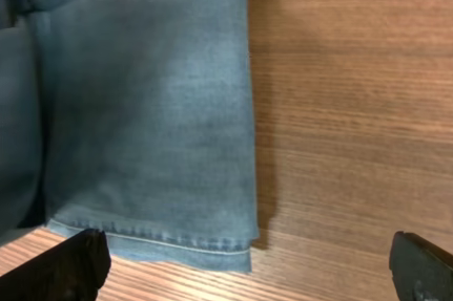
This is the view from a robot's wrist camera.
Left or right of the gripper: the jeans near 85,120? Left
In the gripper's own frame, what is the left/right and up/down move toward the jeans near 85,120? Left: 5.3 inches; down: 1.7 inches
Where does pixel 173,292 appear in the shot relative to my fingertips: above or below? Below
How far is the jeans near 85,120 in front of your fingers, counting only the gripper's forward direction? 7.1 inches
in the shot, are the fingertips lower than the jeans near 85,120 Yes
